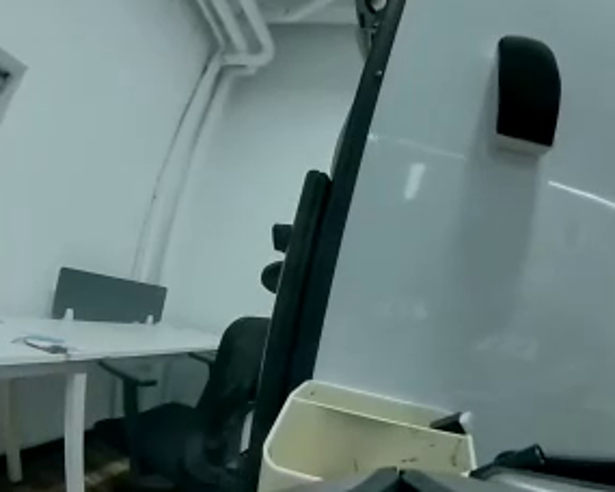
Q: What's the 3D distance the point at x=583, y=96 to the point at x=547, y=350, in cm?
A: approx. 26.3 cm
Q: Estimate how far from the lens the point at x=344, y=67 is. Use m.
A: approx. 2.272 m
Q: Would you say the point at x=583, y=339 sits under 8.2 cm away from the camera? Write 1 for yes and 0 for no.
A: 0
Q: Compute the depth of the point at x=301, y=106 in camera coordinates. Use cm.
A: approx. 228.5 cm
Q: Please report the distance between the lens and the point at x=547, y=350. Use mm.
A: approx. 206 mm
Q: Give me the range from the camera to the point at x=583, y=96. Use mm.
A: approx. 249 mm
